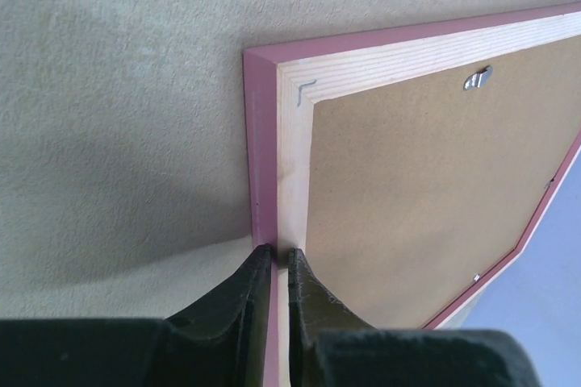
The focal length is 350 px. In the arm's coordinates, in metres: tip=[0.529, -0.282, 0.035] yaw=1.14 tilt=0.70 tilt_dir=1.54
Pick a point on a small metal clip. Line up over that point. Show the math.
Small metal clip: at (477, 80)
Going straight down, the gripper lands at: (262, 237)
Error right in the image: about 0.144 m
Error up in the image: about 0.050 m
Image right, in the arm's axes = (cos(yaw), sin(yaw)) = (cos(1.14), sin(1.14)) = (0.418, 0.909)
Image up, in the arm's axes = (-sin(yaw), cos(yaw)) = (-0.909, 0.418)
Move = error right * image right + error up * image up = 0.144 * (0.418, 0.909) + 0.050 * (-0.909, 0.418) = (0.015, 0.152) m
Goal = tip + move = (0.529, -0.282) + (0.015, 0.152) = (0.544, -0.130) m
Length of the move = sqrt(0.015^2 + 0.152^2) = 0.153 m
Already lined up (within 0.02 m)? 0.153 >= 0.02, so no
